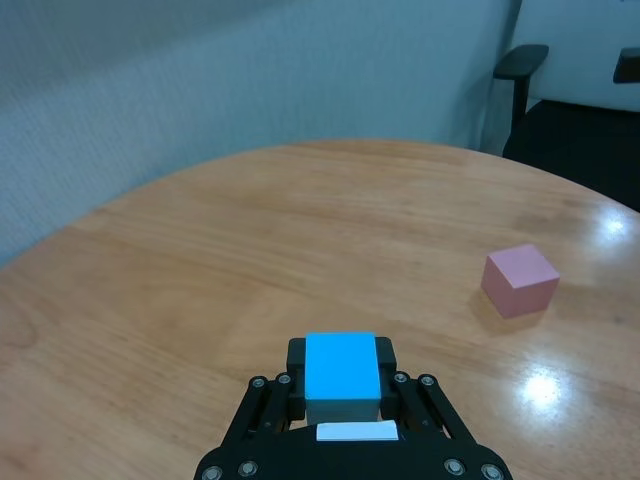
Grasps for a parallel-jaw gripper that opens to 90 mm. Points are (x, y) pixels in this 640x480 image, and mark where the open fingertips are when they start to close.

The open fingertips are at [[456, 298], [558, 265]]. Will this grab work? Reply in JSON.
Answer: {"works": true}

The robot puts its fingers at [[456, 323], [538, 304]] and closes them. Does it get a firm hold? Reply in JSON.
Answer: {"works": false, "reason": "finger_hits_object"}

